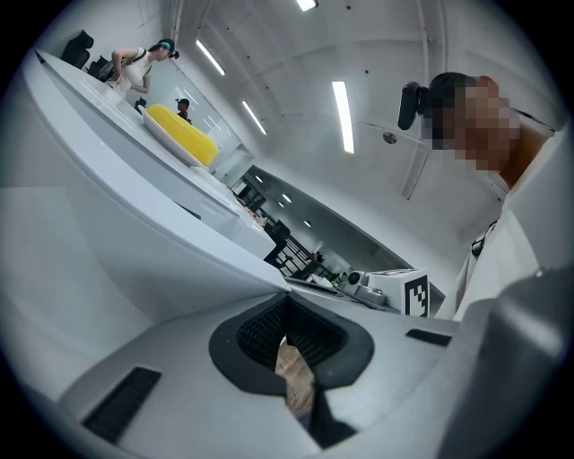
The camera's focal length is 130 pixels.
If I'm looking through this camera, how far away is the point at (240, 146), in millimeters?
It's roughly 4533 mm from the lens.
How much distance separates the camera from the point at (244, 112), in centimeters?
Estimated at 380.7 cm.
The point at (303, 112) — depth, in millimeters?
About 3012 mm.
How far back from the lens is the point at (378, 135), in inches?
The camera is 80.6 in from the point at (378, 135).
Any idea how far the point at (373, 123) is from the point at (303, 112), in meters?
Roughly 1.962 m.
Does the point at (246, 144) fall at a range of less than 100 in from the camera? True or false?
False
